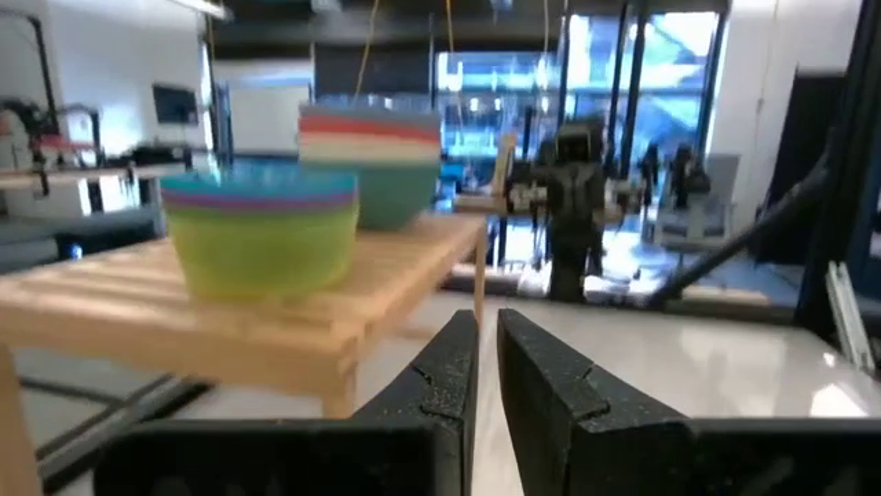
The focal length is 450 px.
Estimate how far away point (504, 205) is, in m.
0.62
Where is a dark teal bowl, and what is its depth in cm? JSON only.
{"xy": [395, 185], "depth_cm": 44.3}
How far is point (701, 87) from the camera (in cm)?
349.4
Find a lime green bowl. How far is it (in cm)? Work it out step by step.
Position in the image: (255, 255)
Endpoints: (177, 253), (352, 249)
Size in pixels = √((352 − 177)² + (253 − 249)²) = 175 px
True size ≈ 10.5 cm
Depth = focal length × true size / size in pixels = 450 × 10.5 / 175 = 27.0 cm
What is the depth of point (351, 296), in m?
0.28
